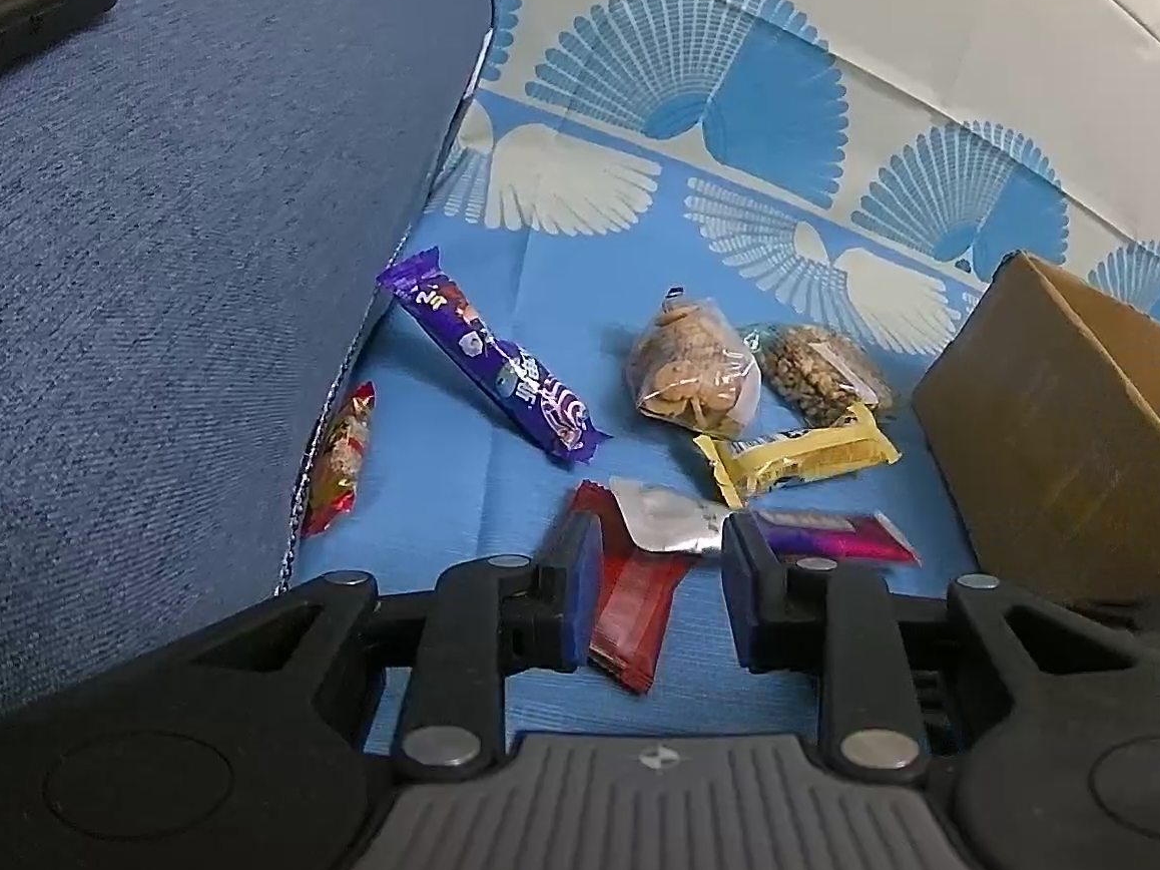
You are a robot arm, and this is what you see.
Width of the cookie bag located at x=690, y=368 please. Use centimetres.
It measures about 6.6 cm.
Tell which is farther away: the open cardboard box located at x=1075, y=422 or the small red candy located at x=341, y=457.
The open cardboard box is more distant.
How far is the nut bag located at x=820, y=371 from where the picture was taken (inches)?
16.7 in from the camera.
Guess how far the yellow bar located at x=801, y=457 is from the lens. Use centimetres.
The depth is 34.9 cm.
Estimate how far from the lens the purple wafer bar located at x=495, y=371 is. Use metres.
0.302 m, roughly.
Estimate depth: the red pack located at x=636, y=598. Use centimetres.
Estimated at 25.1 cm.
